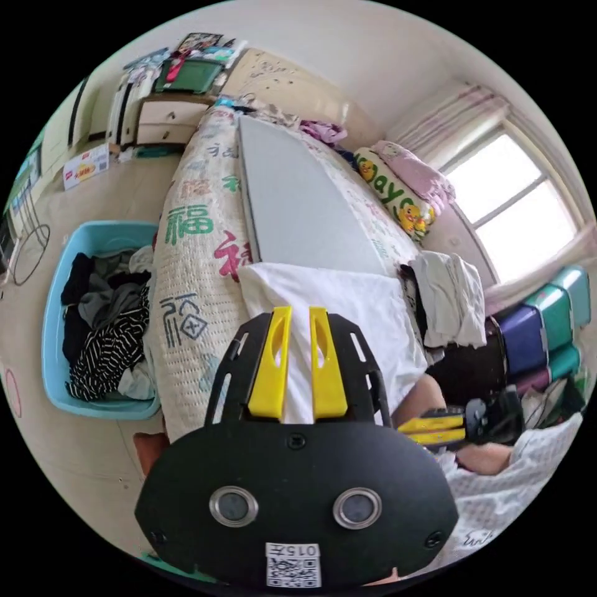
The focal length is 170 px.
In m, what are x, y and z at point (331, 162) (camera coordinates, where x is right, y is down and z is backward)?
(0.294, -1.326, -1.306)

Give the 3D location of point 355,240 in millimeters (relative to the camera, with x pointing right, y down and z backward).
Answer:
(232, -269, -688)

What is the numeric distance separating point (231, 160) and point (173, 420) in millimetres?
864

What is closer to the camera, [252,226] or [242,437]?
[242,437]

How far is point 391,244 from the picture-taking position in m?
1.039

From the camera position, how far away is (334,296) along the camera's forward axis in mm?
430

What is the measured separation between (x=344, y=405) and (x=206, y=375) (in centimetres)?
26.1

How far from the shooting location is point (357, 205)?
101.3 cm

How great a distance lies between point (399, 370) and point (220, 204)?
74.3 centimetres

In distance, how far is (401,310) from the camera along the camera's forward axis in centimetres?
62.0

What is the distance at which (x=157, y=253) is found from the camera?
313 mm

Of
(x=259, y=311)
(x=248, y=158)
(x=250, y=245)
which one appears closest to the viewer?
(x=259, y=311)

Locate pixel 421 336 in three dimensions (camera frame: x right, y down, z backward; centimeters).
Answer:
(61.3, 16.3, -74.8)

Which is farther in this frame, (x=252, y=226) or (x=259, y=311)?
(x=252, y=226)

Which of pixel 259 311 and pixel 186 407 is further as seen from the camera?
pixel 259 311

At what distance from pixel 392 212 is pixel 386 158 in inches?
27.45

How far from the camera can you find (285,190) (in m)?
0.573

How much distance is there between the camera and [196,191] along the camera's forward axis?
397 mm

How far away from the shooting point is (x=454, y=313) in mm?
666

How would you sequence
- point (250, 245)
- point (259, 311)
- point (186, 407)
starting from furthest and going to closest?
1. point (250, 245)
2. point (259, 311)
3. point (186, 407)

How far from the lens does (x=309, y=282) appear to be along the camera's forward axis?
39.5 centimetres

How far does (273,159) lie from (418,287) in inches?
37.93

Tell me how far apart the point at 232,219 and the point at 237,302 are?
24.7cm
